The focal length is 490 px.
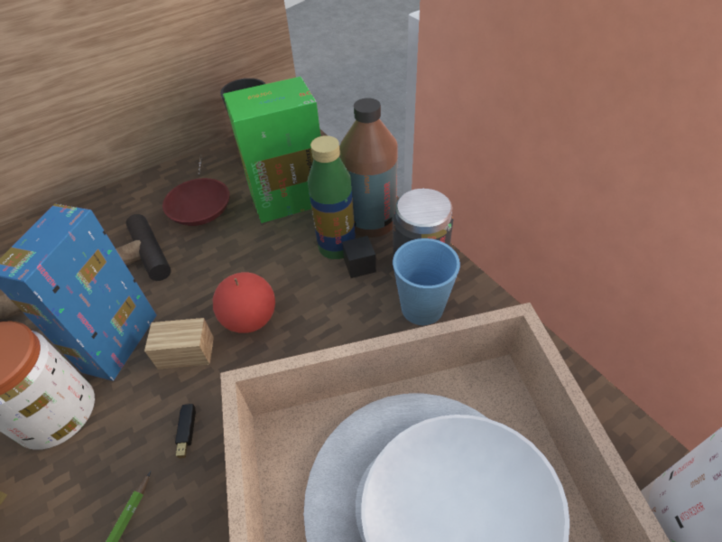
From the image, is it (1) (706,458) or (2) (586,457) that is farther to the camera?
(2) (586,457)

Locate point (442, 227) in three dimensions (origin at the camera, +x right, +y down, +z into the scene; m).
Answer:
(0.089, -0.048, 0.534)

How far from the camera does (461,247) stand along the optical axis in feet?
3.736

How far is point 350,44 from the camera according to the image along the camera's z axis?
2.686 metres

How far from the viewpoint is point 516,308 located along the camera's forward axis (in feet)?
1.548

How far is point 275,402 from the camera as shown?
0.479 m

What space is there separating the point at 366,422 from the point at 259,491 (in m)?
0.114

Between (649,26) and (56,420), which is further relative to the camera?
(649,26)

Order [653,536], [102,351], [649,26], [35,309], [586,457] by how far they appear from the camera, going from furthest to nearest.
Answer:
[649,26], [102,351], [35,309], [586,457], [653,536]

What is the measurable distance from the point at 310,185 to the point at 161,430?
298 mm

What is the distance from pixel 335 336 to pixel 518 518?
9.99 inches

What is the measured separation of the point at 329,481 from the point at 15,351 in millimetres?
292

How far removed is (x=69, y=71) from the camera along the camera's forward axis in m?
0.637

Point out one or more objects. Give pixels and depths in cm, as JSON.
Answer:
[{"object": "box", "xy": [275, 144], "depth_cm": 59.3}, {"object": "bowl", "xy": [197, 201], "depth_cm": 70.4}, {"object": "cup", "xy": [427, 271], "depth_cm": 55.7}, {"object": "cube", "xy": [359, 256], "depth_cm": 58.1}]

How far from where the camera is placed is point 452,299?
57.5cm

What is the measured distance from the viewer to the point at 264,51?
0.773 m

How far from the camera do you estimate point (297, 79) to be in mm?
607

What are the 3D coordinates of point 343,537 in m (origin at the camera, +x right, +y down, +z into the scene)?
(-0.015, 0.221, 0.406)
